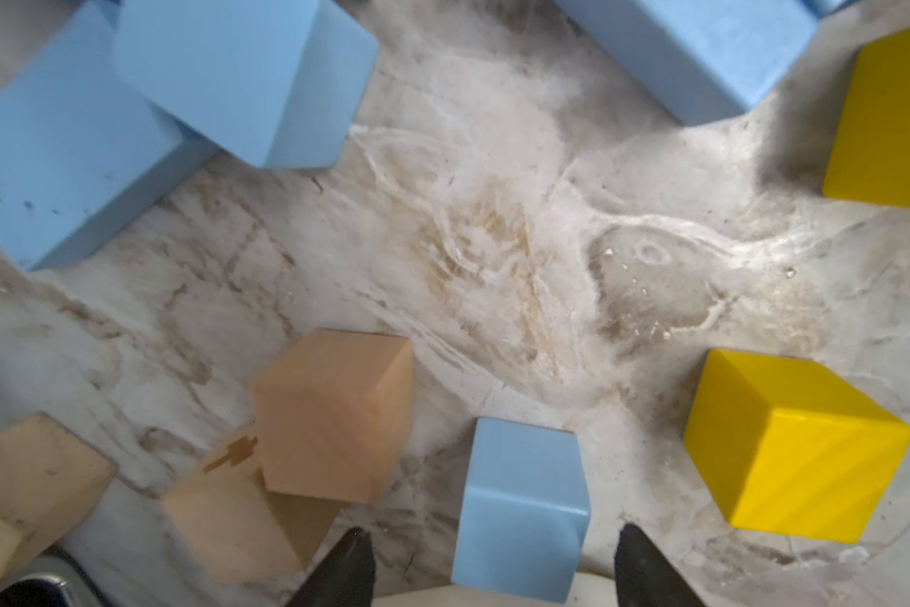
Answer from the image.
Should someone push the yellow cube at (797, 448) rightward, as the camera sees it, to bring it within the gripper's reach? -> no
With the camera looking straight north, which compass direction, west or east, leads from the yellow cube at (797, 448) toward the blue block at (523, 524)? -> west
